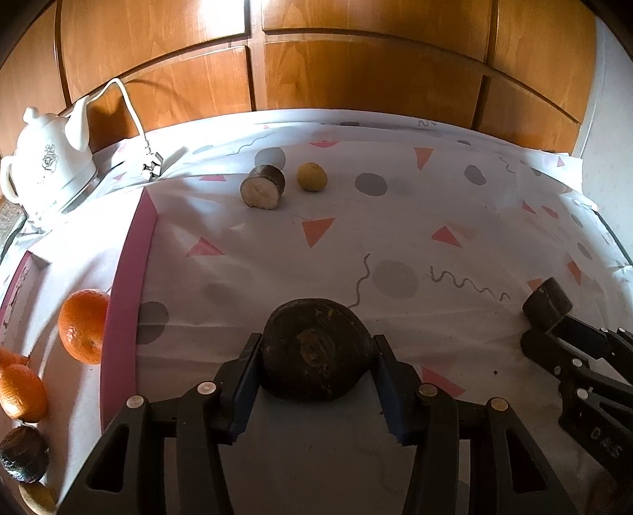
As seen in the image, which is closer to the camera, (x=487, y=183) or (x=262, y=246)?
(x=262, y=246)

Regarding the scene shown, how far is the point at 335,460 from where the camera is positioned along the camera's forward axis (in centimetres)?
7.8

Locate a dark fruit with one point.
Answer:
[23, 454]

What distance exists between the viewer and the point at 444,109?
0.335m

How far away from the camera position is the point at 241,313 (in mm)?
128

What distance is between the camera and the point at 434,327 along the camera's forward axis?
12.5cm

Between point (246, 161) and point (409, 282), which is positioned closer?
point (409, 282)

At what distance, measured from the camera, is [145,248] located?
151 millimetres

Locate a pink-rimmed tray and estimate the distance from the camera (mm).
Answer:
(123, 296), 106 mm

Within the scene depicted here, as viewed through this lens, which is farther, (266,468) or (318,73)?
(318,73)

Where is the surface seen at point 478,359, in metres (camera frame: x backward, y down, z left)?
(-0.109, 0.055, -0.090)

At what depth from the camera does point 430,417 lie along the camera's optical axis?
57 mm

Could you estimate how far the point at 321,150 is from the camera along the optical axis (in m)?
0.232

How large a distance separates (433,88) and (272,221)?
361mm

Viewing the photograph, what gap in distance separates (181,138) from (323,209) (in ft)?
0.903

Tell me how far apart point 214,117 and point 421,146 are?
28.3 centimetres

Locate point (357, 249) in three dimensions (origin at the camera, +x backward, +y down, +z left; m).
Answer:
(-0.168, -0.006, -0.027)

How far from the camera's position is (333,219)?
0.191 metres

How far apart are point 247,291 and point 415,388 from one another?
0.334 ft

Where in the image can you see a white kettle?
(50,169)

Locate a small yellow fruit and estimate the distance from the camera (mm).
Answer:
(312, 177), 210 mm
